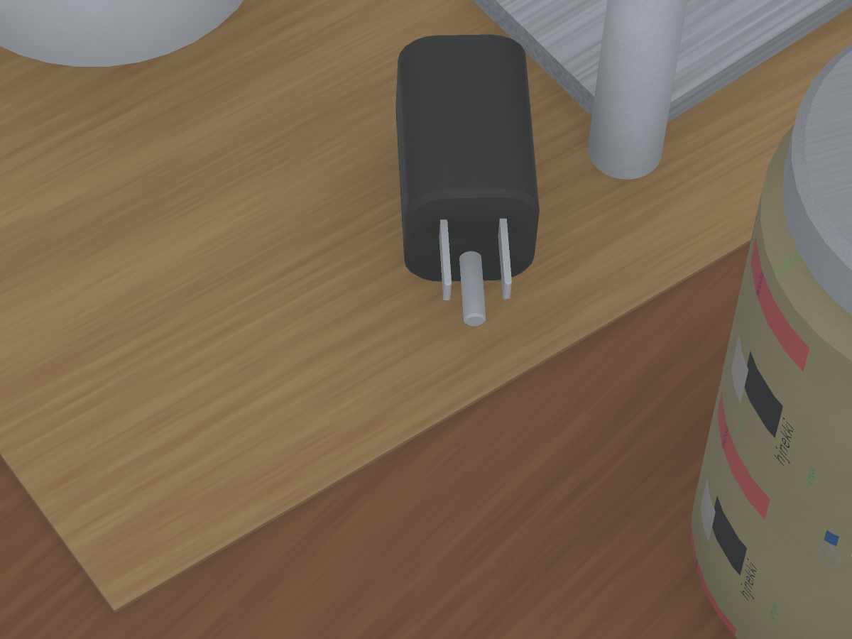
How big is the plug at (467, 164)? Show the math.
Real size: about 6.5 cm
Opposite edges: (460, 34), (476, 325)
Apparent size = sqrt((476 - 460)^2 + (325 - 34)^2) = 291 px
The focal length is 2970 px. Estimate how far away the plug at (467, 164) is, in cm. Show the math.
Depth = focal length * real size / apparent size = 2970 * 6.5 / 291 = 66.3 cm
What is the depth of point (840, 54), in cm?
52.0
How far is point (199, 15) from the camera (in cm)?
68.4
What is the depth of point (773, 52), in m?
0.693
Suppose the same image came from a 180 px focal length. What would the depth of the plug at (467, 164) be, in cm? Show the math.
Depth = focal length * real size / apparent size = 180 * 6.5 / 291 = 4.0 cm
